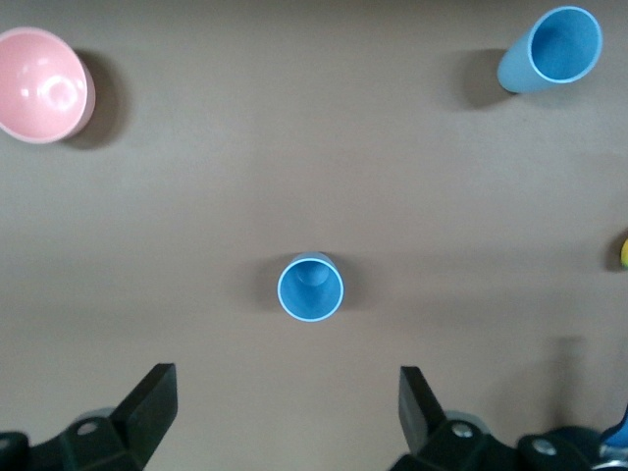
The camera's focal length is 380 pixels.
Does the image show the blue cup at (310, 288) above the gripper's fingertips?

yes

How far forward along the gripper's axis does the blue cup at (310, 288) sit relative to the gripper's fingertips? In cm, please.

38

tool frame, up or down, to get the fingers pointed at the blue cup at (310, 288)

down

